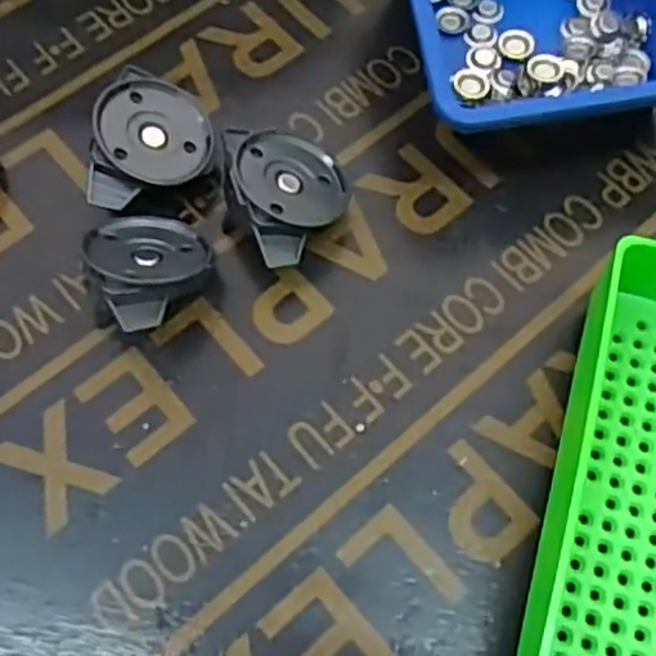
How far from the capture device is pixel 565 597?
231 millimetres

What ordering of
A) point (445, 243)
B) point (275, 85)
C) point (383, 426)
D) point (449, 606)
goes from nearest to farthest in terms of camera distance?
point (449, 606) → point (383, 426) → point (445, 243) → point (275, 85)

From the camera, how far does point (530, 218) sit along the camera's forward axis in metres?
0.300

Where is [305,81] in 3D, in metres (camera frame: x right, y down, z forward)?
(-0.009, -0.101, 0.326)

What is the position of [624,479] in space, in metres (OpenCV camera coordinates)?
(0.091, 0.047, 0.246)

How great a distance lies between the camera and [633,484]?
0.804ft

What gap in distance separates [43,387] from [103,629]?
0.270 feet

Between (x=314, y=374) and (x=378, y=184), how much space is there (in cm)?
8.1

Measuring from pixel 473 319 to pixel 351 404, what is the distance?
5.4 cm

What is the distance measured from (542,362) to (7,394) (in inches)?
7.16

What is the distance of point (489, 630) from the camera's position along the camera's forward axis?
0.237 meters

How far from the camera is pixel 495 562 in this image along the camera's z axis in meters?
0.246

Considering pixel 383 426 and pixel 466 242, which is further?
pixel 466 242

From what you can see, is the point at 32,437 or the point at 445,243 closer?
the point at 32,437

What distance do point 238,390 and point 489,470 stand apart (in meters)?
0.087

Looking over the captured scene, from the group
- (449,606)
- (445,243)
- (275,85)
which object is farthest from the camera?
(275,85)

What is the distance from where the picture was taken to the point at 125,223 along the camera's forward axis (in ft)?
0.900

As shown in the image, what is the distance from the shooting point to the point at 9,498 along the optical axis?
0.250 metres

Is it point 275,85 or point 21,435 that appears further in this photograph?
point 275,85

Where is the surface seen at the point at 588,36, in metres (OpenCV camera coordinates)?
(0.108, -0.121, 0.333)

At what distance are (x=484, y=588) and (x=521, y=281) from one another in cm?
10.9

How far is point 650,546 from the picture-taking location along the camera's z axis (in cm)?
23.7

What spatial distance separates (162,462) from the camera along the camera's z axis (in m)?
0.258
